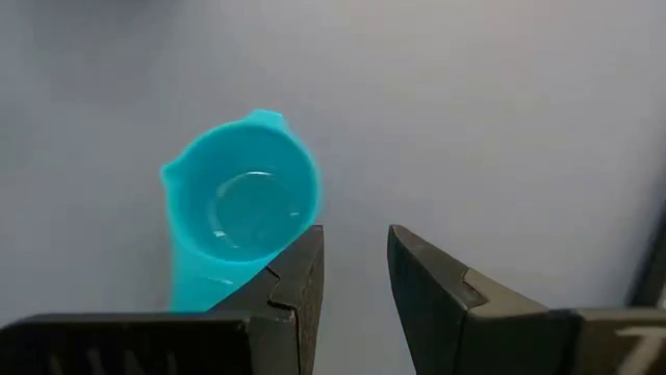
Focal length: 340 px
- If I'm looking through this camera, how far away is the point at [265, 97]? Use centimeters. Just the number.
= 21.8
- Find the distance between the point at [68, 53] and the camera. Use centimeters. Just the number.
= 22.0
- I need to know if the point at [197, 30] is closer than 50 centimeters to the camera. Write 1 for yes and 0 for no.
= 1
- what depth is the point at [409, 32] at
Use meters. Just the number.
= 0.239
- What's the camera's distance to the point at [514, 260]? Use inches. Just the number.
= 7.6
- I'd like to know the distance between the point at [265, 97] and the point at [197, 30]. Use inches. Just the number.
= 2.8
